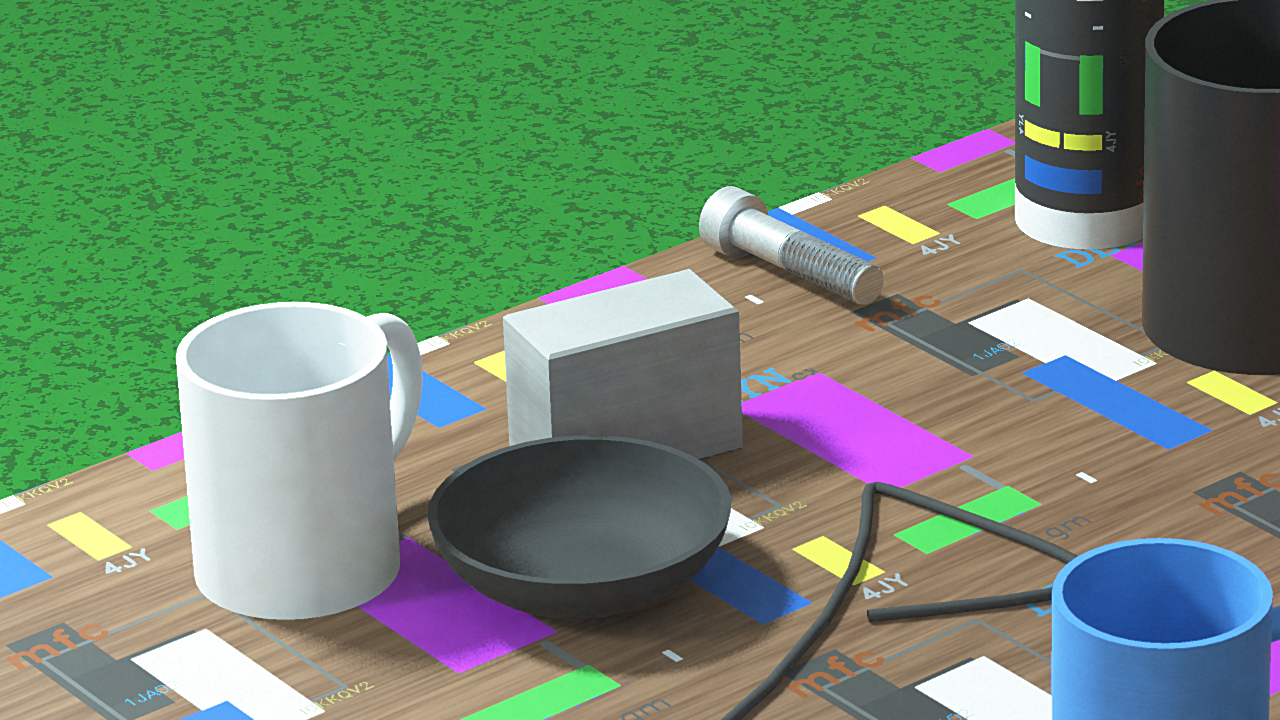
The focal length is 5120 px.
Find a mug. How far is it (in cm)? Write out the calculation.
Location: (295, 455)
Edge pixels: (294, 302), (320, 616)
Size in the image = √((320 - 294)² + (616 - 302)²) = 315 px
Actual size ≈ 10.7 cm
Distance from the camera = focal length × actual size / size in the image = 5120 × 10.7 / 315 = 173.9 cm
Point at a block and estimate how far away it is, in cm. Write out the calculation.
Location: (629, 367)
Edge pixels: (505, 369), (740, 363)
Size in the image = √((740 - 505)² + (369 - 363)²) = 235 px
Actual size ≈ 8.1 cm
Distance from the camera = focal length × actual size / size in the image = 5120 × 8.1 / 235 = 176.5 cm
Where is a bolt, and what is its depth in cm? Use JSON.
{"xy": [784, 246], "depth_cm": 188.9}
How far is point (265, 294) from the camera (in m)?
3.326
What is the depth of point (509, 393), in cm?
177.4
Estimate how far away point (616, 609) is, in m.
1.666
